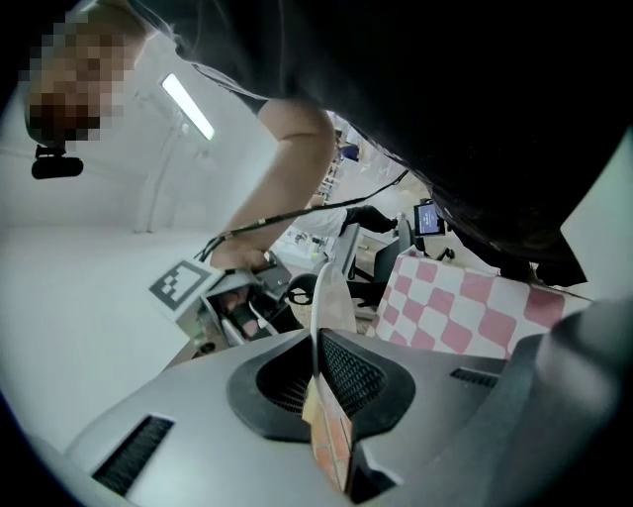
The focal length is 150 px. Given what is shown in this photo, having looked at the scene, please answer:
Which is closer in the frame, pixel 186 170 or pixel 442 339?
pixel 442 339

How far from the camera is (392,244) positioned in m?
1.081

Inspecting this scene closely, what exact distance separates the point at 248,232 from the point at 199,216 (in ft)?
10.576

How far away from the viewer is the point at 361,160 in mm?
2405

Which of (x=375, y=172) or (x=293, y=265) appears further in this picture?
(x=293, y=265)

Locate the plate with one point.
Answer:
(330,298)

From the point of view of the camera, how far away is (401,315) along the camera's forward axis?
18.86 inches

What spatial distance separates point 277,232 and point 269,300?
0.094m

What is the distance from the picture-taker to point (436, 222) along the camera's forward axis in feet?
1.165

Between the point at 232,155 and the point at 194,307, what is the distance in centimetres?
354.7

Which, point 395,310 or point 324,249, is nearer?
point 395,310

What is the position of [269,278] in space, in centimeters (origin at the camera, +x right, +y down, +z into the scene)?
(-5.5, 2.9, 17.6)

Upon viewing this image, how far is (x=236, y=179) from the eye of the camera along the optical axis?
8.780ft

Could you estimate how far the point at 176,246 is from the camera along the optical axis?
1170 millimetres

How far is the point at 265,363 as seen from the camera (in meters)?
0.062

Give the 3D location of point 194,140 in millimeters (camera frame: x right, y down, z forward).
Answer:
(-1809, -1724, 1555)

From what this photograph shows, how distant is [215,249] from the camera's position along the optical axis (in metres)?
0.169

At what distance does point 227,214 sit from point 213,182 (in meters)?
0.742
